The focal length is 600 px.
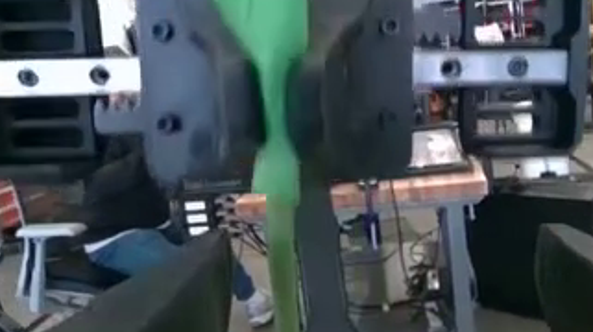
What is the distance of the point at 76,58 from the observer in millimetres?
167

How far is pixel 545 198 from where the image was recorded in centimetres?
253.6

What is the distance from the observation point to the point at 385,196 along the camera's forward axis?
1859 mm

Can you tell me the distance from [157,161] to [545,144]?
111mm

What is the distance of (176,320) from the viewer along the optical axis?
0.075 metres

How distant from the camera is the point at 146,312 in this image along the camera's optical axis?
0.236 feet

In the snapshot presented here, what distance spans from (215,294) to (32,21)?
0.380ft

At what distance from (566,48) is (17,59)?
15.6 centimetres

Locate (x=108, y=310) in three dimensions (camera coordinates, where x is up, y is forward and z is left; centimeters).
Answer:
(-1.8, 7.4, 2.3)

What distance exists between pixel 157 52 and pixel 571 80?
11.7cm

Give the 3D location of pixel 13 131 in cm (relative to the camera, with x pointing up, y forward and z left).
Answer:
(1.0, 17.0, 7.9)

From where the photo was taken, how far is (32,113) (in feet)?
0.561

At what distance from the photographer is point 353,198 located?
189.9 centimetres

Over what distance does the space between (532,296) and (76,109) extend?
2.763m

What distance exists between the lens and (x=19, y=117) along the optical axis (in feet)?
0.560

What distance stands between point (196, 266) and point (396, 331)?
2.591 m

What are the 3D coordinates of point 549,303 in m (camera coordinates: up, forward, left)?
(-0.023, 0.098, -0.042)

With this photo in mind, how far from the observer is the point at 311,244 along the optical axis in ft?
1.782
